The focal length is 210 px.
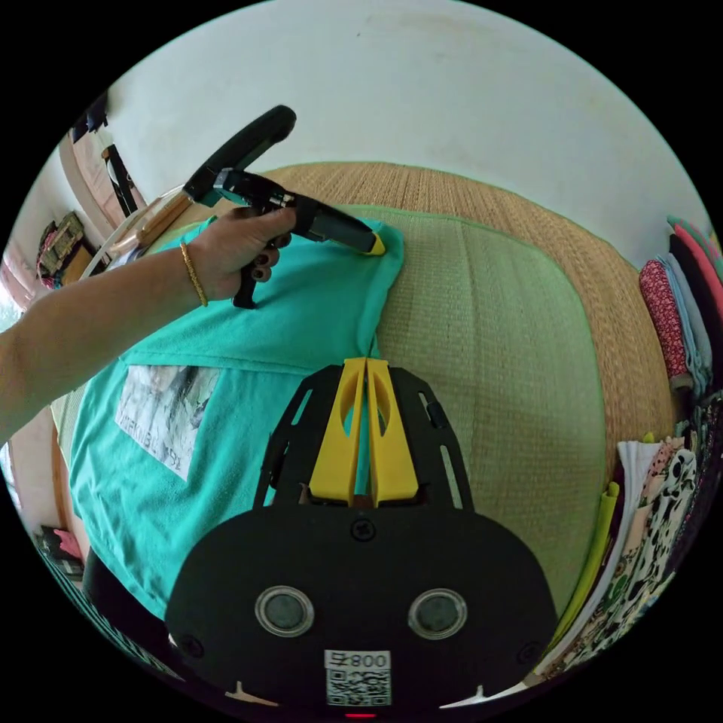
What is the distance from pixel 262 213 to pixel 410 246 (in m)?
0.209

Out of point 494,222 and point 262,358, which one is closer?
point 262,358

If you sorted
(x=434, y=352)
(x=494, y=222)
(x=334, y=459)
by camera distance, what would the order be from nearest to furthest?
1. (x=334, y=459)
2. (x=434, y=352)
3. (x=494, y=222)

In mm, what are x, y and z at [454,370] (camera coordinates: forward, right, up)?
(206, 94, -2)

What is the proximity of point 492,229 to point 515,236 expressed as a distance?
0.053 metres

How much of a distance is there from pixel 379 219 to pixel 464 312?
225 mm

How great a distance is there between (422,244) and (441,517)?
33.4 cm

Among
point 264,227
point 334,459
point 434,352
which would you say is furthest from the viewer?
point 434,352

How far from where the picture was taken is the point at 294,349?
0.735ft

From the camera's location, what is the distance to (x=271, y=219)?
150mm

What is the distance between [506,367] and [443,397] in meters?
0.087

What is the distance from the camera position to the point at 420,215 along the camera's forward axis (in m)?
0.313

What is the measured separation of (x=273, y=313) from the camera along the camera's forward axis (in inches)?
9.66

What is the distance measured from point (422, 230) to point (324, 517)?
0.379 metres

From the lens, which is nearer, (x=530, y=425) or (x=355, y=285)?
(x=530, y=425)

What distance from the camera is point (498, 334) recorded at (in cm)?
21.9

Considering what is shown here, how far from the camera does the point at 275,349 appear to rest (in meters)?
0.226

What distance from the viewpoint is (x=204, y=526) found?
0.483 ft

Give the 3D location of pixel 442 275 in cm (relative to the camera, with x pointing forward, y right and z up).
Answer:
(25.5, 10.6, 12.4)

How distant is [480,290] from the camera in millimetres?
244

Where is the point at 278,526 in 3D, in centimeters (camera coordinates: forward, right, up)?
(4.3, -2.2, -4.1)

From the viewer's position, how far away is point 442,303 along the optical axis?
0.778 ft
